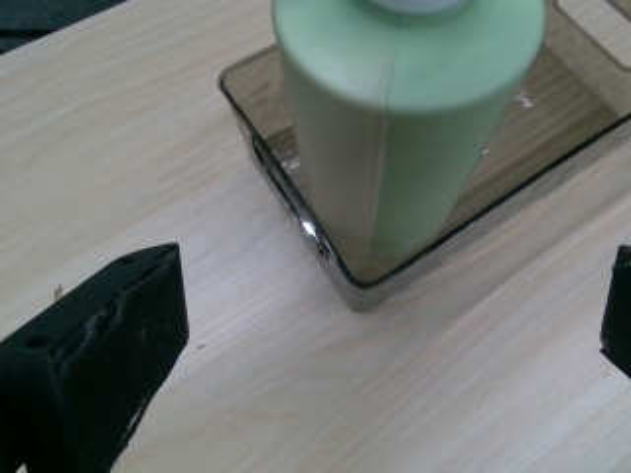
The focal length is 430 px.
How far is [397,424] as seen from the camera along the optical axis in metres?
0.250

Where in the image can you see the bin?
(566, 148)

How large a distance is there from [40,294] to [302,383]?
18.2 centimetres

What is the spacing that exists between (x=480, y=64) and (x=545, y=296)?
207 millimetres

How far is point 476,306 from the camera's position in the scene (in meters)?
0.271

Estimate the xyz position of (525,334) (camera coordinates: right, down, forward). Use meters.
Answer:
(0.134, 0.062, 0.262)

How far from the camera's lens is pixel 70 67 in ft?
1.202

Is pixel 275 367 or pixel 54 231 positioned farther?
pixel 54 231

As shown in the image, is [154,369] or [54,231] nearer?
[154,369]

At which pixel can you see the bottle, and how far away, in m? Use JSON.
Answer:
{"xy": [401, 119], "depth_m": 0.123}

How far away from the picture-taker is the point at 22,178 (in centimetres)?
33.1

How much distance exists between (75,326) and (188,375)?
222 mm

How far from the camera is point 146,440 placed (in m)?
0.259

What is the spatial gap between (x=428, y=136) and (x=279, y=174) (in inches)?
5.09

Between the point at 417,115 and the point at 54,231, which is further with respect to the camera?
the point at 54,231

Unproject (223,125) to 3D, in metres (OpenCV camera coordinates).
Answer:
(-0.069, -0.085, 0.335)

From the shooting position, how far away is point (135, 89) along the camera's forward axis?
354 mm

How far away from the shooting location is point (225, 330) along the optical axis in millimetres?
278

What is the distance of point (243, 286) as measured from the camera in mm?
287
